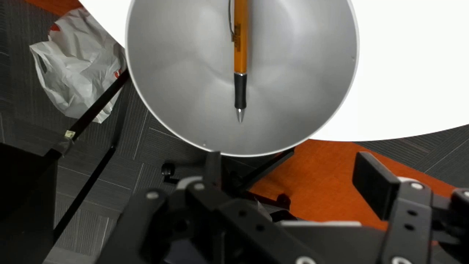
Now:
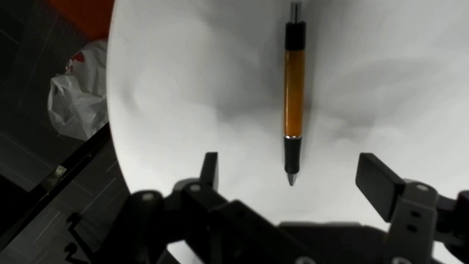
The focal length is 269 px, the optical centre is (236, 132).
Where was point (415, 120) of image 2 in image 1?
out of view
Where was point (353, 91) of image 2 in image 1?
out of view
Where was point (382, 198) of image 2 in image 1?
on the gripper
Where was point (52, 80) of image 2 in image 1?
[31, 47]
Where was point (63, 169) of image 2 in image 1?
[72, 132]
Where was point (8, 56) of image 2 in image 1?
[5, 72]
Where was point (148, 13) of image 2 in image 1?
out of view
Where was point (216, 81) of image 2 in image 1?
out of view
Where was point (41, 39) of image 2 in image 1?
[24, 40]
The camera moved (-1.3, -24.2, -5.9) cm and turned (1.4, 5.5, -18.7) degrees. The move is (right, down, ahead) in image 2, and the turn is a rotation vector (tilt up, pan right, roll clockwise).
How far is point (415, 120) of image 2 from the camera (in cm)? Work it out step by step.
Same point in image 1: out of view, so can't triangulate
Estimated depth ≈ 17.9 cm
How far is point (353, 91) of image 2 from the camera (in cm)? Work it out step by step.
Same point in image 1: out of view, so can't triangulate
Estimated depth ≈ 17.6 cm
